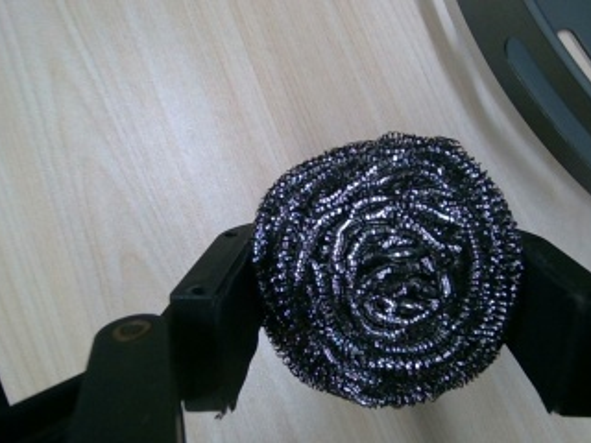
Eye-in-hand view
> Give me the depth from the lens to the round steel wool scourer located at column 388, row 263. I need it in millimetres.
64 millimetres
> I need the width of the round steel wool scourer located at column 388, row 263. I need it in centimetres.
4.5 centimetres
